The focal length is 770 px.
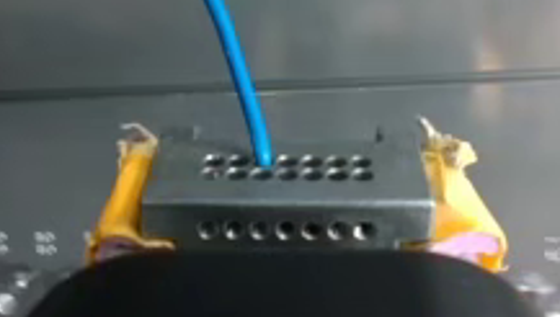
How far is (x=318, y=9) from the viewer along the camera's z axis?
244mm

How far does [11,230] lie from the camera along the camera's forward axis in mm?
292

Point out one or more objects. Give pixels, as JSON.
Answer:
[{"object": "grey connector", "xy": [308, 204]}]

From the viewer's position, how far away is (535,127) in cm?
23.5

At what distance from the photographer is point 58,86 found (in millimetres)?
274

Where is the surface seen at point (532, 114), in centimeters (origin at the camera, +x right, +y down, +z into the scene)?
(7.7, -1.3, 23.4)

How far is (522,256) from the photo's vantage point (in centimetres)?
24.5

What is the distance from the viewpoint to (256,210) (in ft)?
0.371

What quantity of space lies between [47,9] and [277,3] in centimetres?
8.2

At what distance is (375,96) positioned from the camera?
0.246 m

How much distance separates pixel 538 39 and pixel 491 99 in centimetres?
2.2

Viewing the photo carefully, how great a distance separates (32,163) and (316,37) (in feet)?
0.378

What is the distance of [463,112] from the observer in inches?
9.45

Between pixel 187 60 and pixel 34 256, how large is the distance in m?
0.097

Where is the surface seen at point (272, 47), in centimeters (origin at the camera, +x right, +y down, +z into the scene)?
(-0.3, -3.6, 25.1)
